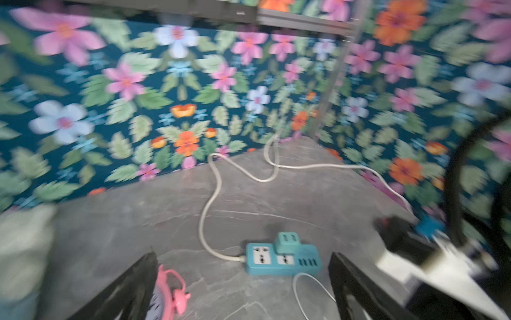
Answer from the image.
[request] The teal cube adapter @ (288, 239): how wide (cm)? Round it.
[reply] About 5 centimeters.
